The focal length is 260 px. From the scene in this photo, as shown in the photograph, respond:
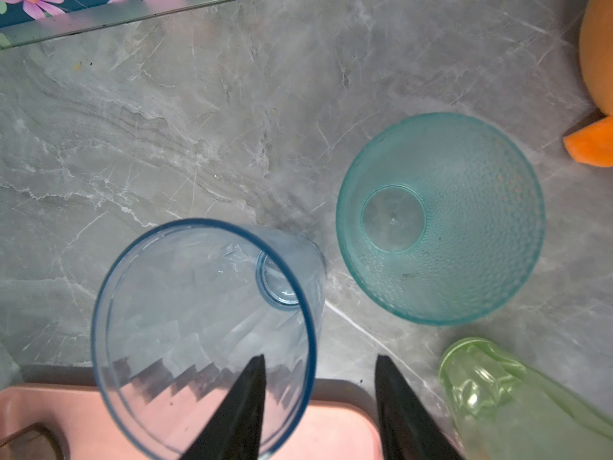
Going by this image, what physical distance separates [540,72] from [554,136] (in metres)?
0.049

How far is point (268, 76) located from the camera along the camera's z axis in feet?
0.750

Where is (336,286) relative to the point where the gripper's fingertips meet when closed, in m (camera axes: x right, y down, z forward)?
(0.024, -0.003, 0.128)

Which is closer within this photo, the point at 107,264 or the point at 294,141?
the point at 294,141

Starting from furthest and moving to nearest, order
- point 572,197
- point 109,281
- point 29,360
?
point 29,360 > point 572,197 > point 109,281

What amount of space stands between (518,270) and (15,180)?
0.421m

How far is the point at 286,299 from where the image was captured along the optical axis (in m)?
0.230

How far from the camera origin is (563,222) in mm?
195

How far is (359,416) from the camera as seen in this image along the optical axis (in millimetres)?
216

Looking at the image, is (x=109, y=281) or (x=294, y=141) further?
(x=294, y=141)

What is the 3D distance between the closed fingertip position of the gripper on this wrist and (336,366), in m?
0.144

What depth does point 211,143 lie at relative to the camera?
0.781 feet

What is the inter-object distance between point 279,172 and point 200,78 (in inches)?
4.43

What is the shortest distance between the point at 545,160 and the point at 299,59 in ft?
0.705

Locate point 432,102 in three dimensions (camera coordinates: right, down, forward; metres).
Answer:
(0.104, -0.098, 0.208)

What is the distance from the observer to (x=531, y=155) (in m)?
0.198

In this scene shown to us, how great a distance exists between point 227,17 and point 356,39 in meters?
0.120

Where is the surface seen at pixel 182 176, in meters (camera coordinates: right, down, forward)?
(-0.116, -0.047, 0.243)

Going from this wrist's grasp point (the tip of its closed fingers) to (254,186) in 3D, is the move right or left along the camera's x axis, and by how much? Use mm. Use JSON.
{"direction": "left", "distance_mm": 49}

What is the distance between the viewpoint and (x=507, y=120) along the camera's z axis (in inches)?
7.87

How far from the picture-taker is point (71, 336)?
0.263 metres

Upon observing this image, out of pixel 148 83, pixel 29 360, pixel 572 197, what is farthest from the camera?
pixel 29 360

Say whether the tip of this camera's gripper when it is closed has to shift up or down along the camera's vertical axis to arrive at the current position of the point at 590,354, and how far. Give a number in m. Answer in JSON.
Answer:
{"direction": "down", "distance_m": 0.041}

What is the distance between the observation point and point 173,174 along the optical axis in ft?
0.801

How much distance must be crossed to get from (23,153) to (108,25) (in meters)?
0.149

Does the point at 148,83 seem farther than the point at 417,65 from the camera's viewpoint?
Yes

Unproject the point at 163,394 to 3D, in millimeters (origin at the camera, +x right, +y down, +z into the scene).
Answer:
(-58, 63, 108)
